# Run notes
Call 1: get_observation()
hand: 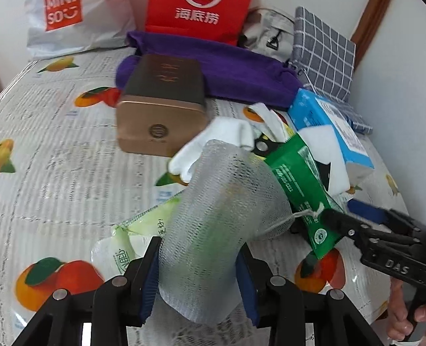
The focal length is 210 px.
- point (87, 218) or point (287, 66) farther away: point (287, 66)
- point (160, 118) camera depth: 168 mm
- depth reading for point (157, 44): 364 mm
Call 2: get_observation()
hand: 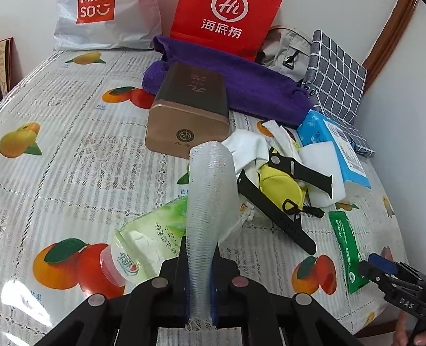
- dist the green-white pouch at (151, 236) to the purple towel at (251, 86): 390 mm
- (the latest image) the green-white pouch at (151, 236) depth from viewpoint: 136 mm
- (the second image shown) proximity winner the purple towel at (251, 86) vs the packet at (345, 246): the packet
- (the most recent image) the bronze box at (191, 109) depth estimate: 187 mm
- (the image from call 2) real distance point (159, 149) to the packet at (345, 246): 278 mm
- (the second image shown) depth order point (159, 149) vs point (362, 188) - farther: point (362, 188)
